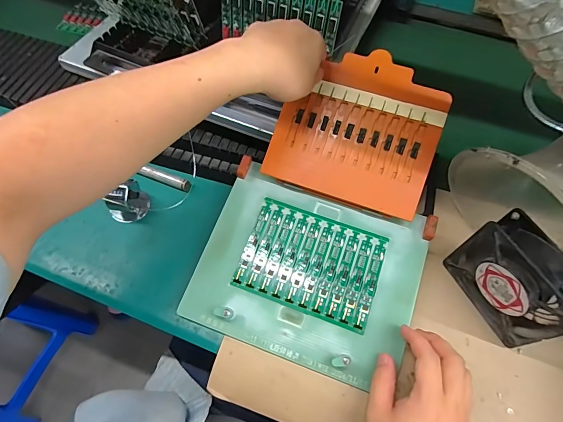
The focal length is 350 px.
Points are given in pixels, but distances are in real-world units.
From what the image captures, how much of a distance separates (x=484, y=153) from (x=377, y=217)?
13.9 centimetres

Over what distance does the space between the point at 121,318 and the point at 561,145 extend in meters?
1.14

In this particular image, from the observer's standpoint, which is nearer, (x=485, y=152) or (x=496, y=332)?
(x=485, y=152)

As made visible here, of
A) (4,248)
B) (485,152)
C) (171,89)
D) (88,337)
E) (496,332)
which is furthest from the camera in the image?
(88,337)

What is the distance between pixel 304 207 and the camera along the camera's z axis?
18.00 inches

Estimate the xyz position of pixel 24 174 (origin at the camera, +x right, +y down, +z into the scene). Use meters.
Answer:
(-0.185, -0.027, 0.250)

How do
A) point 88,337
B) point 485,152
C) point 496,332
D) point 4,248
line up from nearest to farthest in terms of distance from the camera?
point 4,248 → point 485,152 → point 496,332 → point 88,337

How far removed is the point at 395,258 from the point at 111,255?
1.183 feet

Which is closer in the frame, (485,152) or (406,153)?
(485,152)

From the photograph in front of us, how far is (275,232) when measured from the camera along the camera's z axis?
44.5 cm

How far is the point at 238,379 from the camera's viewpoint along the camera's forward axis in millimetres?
399

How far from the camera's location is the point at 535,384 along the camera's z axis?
0.39 m

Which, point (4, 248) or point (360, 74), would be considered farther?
point (360, 74)

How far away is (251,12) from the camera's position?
1.530 ft

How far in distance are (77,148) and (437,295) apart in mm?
433

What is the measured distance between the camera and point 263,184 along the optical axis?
466 mm

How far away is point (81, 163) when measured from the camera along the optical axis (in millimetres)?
280

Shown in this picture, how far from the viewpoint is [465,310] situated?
44.2cm

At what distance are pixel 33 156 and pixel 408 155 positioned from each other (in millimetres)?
383

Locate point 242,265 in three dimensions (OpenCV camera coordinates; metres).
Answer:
(-0.048, 0.066, 0.430)

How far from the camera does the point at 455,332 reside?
424 mm

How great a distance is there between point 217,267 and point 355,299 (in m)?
0.17

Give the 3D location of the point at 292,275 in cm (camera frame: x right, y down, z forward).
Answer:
(1.4, 7.8, 42.4)
